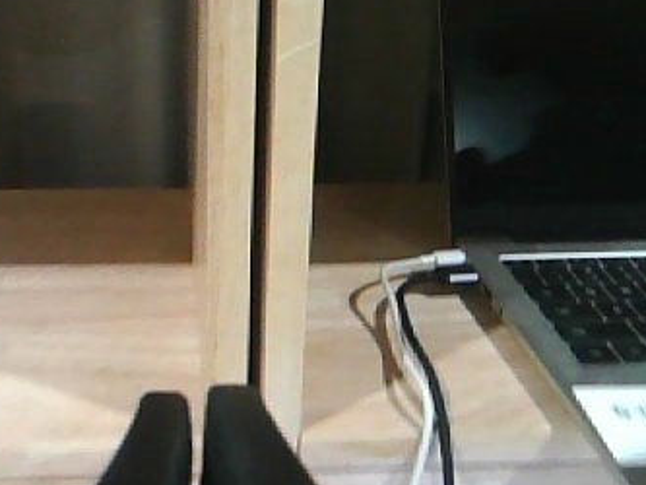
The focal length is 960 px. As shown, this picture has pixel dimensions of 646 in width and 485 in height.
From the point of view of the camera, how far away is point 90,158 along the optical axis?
0.74m

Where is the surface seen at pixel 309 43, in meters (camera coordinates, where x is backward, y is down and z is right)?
(-0.354, -0.073, -0.005)

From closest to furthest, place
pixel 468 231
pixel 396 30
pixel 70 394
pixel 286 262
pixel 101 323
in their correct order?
pixel 286 262
pixel 70 394
pixel 101 323
pixel 468 231
pixel 396 30

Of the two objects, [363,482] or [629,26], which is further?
[629,26]

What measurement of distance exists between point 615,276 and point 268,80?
0.28 meters

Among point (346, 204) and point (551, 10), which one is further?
point (346, 204)

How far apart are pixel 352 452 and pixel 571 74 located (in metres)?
0.30

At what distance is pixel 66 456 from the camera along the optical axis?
403 millimetres

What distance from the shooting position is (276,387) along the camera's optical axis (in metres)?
0.41

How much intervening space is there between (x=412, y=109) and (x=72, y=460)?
43.8 cm

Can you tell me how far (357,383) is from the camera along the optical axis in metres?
0.46

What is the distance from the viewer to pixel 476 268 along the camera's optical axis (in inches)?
21.99

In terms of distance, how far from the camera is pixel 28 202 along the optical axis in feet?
2.15

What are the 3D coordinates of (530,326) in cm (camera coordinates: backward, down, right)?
(-50.0, 4.2, 10.2)

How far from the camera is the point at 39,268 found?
55.2 cm

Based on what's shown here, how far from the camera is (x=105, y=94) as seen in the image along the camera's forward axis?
729 mm

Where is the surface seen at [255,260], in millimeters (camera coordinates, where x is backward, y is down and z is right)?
(-392, 8, -28)

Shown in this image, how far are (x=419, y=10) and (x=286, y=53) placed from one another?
0.40m

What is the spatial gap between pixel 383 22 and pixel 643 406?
14.98 inches

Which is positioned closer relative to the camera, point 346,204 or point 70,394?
point 70,394

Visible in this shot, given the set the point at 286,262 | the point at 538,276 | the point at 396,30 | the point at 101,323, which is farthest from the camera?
the point at 396,30

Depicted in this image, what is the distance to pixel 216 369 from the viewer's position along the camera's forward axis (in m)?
0.40

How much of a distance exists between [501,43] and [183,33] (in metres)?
0.24
